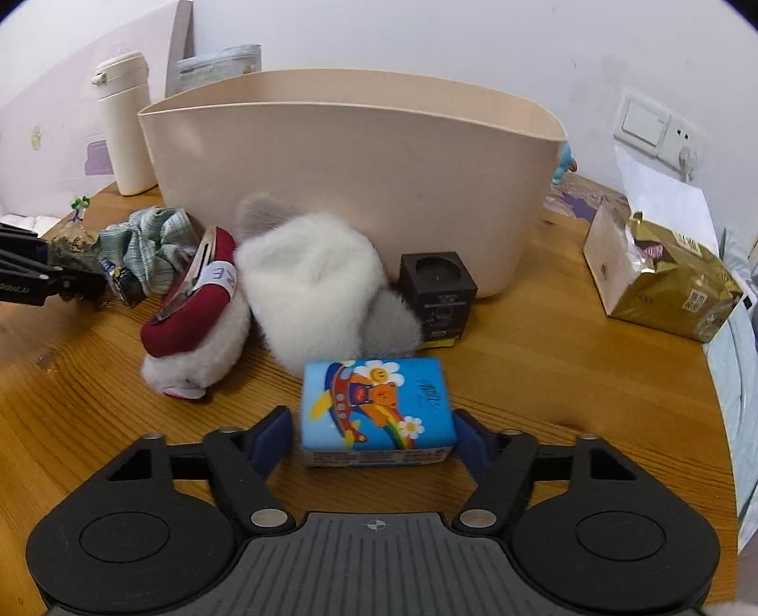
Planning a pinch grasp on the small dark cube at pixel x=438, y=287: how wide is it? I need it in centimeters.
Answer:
3.7 centimetres
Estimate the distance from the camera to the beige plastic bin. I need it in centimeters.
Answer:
15.6 centimetres
